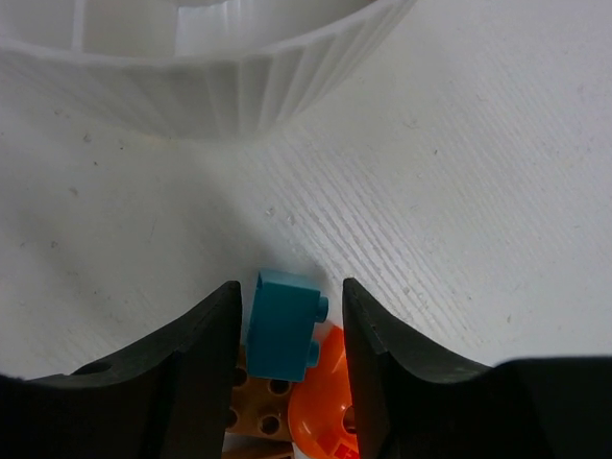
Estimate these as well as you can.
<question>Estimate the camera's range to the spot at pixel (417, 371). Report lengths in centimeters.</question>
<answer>6.7</answer>
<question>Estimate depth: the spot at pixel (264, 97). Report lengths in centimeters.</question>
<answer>9.5</answer>
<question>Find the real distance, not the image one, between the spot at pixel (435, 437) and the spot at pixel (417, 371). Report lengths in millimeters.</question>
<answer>14</answer>
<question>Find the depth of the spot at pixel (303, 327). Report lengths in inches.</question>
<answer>5.3</answer>
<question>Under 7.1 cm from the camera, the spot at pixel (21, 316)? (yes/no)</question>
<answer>no</answer>
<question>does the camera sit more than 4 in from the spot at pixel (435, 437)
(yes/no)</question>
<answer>no</answer>
